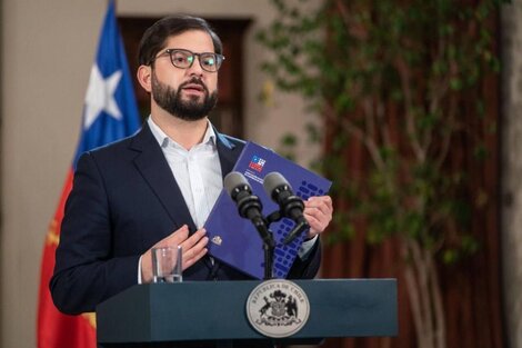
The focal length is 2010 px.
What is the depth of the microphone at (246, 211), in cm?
395.7
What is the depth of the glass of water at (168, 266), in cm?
417.6
